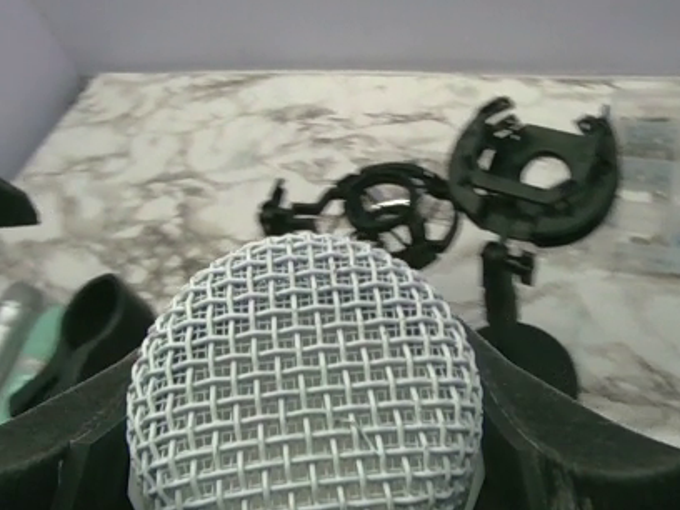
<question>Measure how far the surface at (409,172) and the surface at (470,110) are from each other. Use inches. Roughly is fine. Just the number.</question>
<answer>13</answer>
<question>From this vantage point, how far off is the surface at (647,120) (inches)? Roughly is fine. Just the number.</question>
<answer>26</answer>
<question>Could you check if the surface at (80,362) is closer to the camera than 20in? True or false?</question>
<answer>true</answer>
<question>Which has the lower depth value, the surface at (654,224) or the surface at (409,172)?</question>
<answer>surface at (409,172)</answer>
